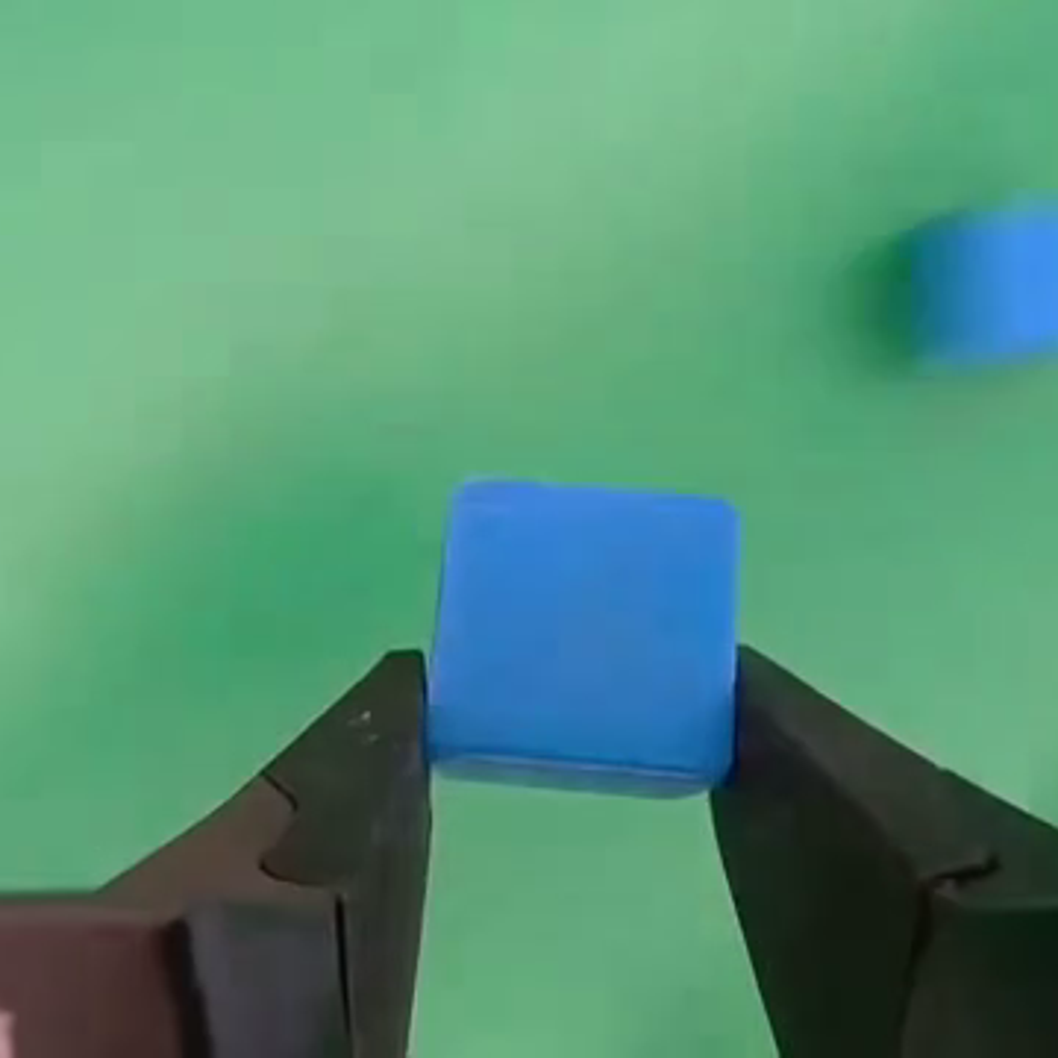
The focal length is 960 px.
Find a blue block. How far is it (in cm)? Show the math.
Location: (586, 648)
Endpoints: (575, 785), (597, 489)
Span in the image = √((597 − 575)² + (785 − 489)²) = 297 px
Actual span ≈ 3.0 cm
Distance from the camera = focal length × actual span / span in the image = 960 × 3.0 / 297 = 9.7 cm
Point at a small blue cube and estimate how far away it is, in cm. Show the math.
Location: (1015, 265)
Endpoints: (1012, 208), (1023, 360)
Span in the image = √((1023 − 1012)² + (360 − 208)²) = 152 px
Actual span ≈ 3.0 cm
Distance from the camera = focal length × actual span / span in the image = 960 × 3.0 / 152 = 18.9 cm
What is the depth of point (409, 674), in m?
0.098
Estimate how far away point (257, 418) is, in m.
0.177
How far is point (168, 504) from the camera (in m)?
0.175
